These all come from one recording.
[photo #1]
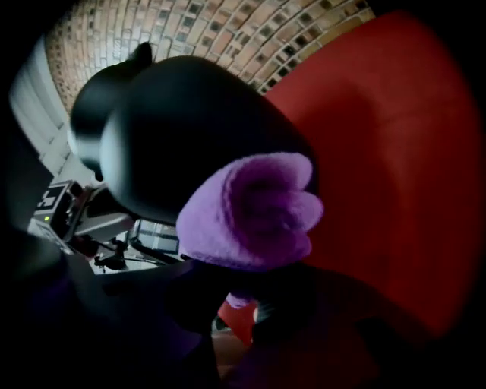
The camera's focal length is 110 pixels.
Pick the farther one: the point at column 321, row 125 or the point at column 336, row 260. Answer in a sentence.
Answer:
It would be the point at column 321, row 125.
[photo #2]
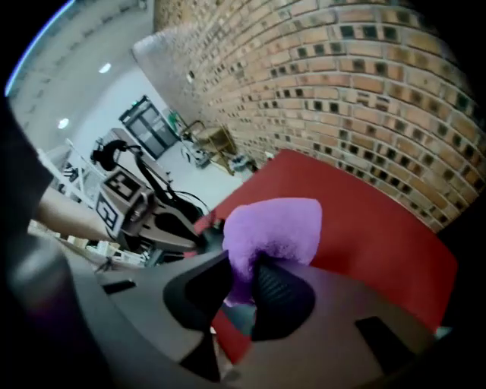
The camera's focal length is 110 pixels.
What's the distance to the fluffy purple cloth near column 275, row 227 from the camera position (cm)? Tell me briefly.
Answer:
Around 9.6 cm.
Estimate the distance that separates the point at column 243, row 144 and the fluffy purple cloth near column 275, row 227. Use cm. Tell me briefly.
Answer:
Approximately 142.1 cm.
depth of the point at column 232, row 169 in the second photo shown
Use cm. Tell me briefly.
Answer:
Depth: 138.0 cm.
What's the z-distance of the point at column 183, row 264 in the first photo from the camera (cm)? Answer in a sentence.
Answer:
The point at column 183, row 264 in the first photo sits about 6.4 cm away.
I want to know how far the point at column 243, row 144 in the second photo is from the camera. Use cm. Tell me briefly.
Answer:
About 137.1 cm.
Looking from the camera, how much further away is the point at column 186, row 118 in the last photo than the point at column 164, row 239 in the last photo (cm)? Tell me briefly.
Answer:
by 269.7 cm
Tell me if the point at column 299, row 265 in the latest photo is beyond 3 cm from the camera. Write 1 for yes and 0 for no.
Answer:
1
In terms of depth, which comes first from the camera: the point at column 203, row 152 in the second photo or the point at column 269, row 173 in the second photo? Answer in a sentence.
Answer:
The point at column 269, row 173 in the second photo sits closer.
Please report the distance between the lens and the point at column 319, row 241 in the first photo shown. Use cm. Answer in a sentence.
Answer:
I'd say 9.3 cm.
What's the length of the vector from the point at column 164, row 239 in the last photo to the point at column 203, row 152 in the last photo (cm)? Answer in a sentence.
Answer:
The distance is about 224.9 cm.
